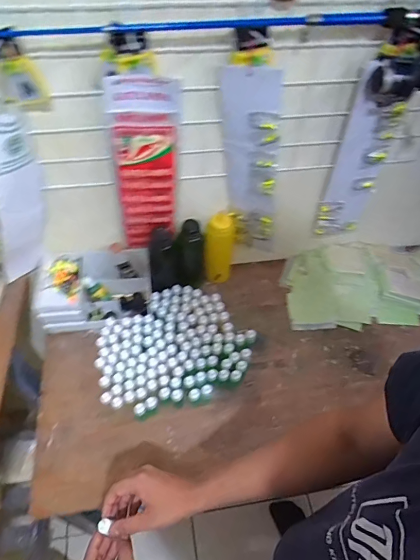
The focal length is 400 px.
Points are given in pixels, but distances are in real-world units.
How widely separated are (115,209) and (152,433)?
444 millimetres

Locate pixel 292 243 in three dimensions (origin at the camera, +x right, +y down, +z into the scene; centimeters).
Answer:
(19.3, -8.6, 95.1)

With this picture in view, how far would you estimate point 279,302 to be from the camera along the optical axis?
944mm

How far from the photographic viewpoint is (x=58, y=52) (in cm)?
55.7

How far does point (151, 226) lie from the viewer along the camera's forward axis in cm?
83.5

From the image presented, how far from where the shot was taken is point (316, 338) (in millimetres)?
889

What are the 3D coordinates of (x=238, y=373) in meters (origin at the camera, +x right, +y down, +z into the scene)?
(0.056, 0.182, 0.789)

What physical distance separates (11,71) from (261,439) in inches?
28.84

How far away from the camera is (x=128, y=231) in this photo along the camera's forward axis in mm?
843

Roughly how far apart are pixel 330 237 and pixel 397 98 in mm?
373

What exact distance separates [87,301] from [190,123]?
422 millimetres

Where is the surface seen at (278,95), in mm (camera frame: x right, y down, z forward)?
(110, -298, 655)

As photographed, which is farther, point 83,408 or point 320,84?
point 83,408

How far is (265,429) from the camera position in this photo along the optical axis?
785 millimetres

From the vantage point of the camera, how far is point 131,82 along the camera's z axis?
60.0 centimetres

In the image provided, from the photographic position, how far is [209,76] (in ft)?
2.055

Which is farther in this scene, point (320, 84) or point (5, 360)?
point (5, 360)

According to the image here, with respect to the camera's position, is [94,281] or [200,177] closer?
[200,177]

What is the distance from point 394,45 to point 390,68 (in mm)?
34

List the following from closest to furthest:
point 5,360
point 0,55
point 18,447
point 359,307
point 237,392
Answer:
point 0,55 → point 5,360 → point 237,392 → point 359,307 → point 18,447

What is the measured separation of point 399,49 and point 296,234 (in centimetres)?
42.5

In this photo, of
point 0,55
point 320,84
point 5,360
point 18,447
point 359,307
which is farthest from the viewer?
point 18,447

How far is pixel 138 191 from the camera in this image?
74.9 cm
